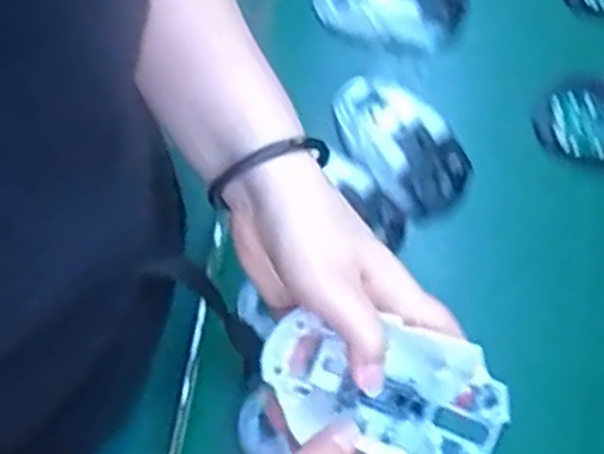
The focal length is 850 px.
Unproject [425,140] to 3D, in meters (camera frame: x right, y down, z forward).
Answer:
(0.089, -0.063, 0.604)

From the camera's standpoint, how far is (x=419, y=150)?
0.60 meters

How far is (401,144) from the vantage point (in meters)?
0.60

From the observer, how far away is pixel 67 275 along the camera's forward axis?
1.225ft

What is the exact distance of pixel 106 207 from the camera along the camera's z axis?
1.169 ft

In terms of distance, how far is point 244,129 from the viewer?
0.40 m

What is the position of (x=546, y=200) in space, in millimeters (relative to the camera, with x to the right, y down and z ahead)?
(183, -19, 619)

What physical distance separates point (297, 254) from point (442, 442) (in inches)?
4.63

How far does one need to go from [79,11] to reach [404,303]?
0.628 feet

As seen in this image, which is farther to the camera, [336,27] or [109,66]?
[336,27]

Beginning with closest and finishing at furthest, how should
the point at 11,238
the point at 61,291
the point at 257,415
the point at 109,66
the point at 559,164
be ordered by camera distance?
the point at 109,66 < the point at 11,238 < the point at 61,291 < the point at 257,415 < the point at 559,164

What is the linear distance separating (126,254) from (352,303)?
105 mm

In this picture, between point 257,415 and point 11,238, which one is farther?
point 257,415

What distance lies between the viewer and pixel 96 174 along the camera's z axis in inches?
13.13

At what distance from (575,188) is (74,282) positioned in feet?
1.30

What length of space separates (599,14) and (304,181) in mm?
402

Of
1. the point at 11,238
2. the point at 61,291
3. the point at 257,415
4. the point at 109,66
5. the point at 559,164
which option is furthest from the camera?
the point at 559,164

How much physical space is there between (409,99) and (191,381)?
0.25m

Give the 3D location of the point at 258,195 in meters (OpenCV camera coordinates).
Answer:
(-0.019, -0.015, 0.391)

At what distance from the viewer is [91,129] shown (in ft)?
1.03

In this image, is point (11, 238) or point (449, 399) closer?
point (11, 238)

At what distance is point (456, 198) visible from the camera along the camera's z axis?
60.5cm

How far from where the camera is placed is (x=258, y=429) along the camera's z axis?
22.35 inches
